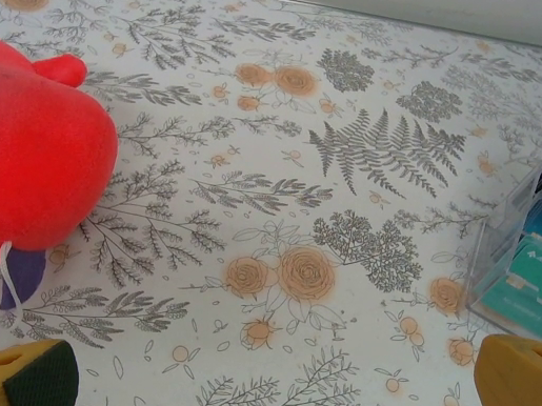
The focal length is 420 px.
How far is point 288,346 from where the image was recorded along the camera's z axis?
259mm

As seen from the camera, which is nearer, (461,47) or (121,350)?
(121,350)

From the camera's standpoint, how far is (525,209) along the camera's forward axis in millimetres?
289

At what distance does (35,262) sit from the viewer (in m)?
0.217

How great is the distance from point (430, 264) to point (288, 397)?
0.147 metres

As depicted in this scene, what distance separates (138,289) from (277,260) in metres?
0.094

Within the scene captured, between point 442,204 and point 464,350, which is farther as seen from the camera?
point 442,204

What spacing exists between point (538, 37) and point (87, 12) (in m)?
0.563

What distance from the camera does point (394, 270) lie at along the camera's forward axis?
30.3cm

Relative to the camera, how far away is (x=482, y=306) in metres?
0.286

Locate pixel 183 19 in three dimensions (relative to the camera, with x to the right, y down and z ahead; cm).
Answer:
(-8.7, -18.2, 40.9)

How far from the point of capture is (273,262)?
288 millimetres

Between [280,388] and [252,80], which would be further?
[252,80]

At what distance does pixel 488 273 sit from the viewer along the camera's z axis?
0.282m

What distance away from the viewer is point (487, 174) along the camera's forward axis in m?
0.377

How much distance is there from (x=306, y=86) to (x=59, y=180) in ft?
0.837

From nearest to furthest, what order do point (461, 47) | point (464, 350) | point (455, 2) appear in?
point (464, 350) → point (461, 47) → point (455, 2)

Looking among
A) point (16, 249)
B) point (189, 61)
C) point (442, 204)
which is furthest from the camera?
point (189, 61)

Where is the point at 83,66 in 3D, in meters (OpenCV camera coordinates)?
(-0.132, -0.096, 0.289)

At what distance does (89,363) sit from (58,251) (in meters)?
0.075

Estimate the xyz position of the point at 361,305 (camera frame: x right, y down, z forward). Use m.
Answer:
(0.062, 0.070, 0.284)

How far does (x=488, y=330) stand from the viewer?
292mm

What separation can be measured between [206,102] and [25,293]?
0.209m
